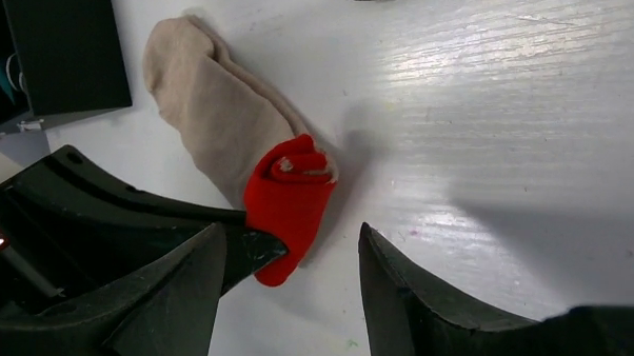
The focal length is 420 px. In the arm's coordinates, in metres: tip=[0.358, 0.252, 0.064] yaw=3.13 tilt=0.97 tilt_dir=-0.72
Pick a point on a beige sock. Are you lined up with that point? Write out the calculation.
Beige sock: at (230, 118)
Going straight down, the gripper lands at: (382, 202)
Offset right in the picture ≈ -0.102 m
Offset up in the picture ≈ 0.027 m
Picture right, in the arm's axes = (cos(yaw), sin(yaw)) = (cos(3.13), sin(3.13)) = (-1.000, 0.012)
Picture up, in the arm's axes = (-sin(yaw), cos(yaw)) = (-0.012, -1.000)
Move = offset right × picture right + offset up × picture up = -0.102 × (-1.000, 0.012) + 0.027 × (-0.012, -1.000) = (0.102, -0.028) m
New position = tip + move = (0.358, 0.252) + (0.102, -0.028) = (0.460, 0.224) m
Length of the move = √(0.102² + (-0.028)²) = 0.106 m
Lined up (within 0.02 m)? 0.106 ≥ 0.02, so no
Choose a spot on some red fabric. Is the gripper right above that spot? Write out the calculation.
Red fabric: at (286, 202)
Going straight down, the gripper lands at: (382, 202)
Offset right in the picture ≈ -0.028 m
Offset up in the picture ≈ 0.000 m
Picture right, in the arm's axes = (cos(yaw), sin(yaw)) = (cos(3.13), sin(3.13)) = (-1.000, 0.012)
Picture up, in the arm's axes = (-sin(yaw), cos(yaw)) = (-0.012, -1.000)
Move = offset right × picture right + offset up × picture up = -0.028 × (-1.000, 0.012) + 0.000 × (-0.012, -1.000) = (0.028, 0.000) m
New position = tip + move = (0.358, 0.252) + (0.028, 0.000) = (0.386, 0.252) m
Length of the move = √(0.028² + 0.000²) = 0.028 m
Lined up (within 0.02 m)? 0.028 ≥ 0.02, so no
